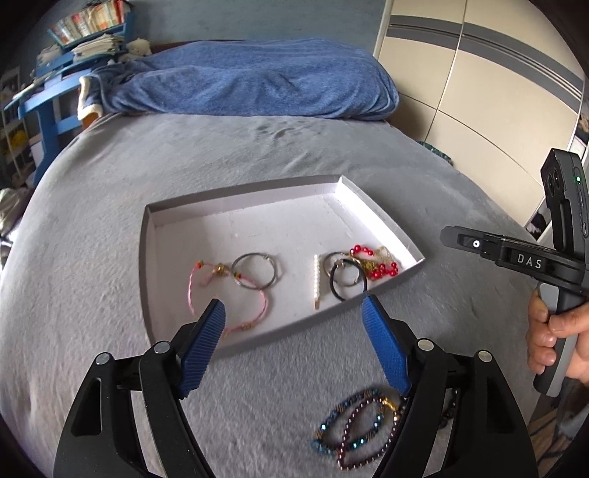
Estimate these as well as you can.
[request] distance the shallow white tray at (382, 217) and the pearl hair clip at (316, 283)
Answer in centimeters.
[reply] 14 cm
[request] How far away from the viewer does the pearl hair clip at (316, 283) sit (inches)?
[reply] 9 in
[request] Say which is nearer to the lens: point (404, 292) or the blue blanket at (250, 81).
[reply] Point (404, 292)
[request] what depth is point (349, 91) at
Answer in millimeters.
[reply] 763 mm
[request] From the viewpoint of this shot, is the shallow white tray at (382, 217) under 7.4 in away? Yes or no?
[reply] No
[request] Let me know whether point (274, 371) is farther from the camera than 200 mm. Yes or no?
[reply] No
